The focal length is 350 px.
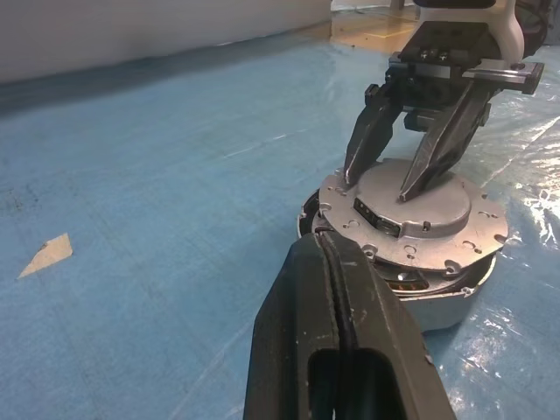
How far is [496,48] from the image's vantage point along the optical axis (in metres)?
0.184

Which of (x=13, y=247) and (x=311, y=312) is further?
(x=13, y=247)

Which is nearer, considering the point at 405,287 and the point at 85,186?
the point at 405,287

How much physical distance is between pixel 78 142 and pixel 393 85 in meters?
0.308

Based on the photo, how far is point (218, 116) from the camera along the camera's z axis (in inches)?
15.33

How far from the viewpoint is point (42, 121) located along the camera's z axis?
15.45 inches

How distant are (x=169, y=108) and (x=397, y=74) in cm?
29.9

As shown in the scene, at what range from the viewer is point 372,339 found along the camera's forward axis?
0.059 meters

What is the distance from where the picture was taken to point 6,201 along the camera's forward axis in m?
0.265

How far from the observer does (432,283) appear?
13.7cm

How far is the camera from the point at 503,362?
0.474 feet

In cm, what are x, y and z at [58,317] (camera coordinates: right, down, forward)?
(-11.5, 5.4, 17.5)

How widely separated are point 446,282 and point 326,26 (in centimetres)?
86.1

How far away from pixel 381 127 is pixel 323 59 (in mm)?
441

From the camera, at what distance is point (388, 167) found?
18.1 centimetres

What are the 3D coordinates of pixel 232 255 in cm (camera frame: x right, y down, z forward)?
(-2.9, 2.6, 20.4)

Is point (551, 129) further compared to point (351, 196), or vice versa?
point (551, 129)
